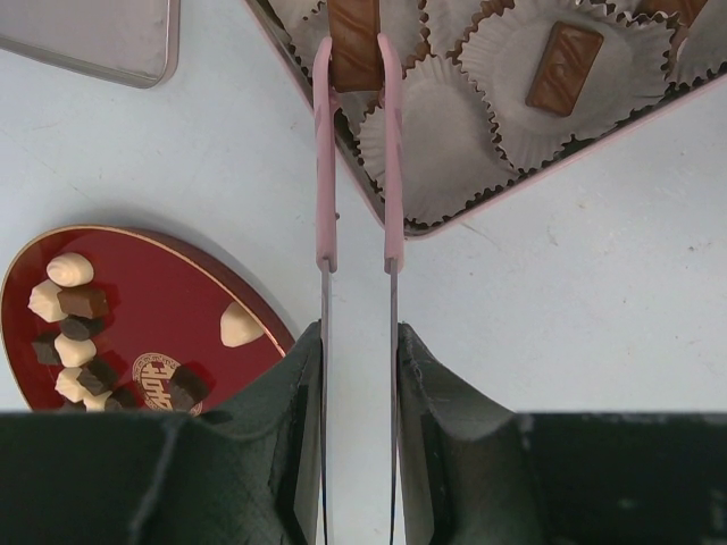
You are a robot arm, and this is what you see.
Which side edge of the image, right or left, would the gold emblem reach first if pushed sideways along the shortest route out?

Left.

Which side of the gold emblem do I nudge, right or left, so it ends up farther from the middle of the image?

Right.

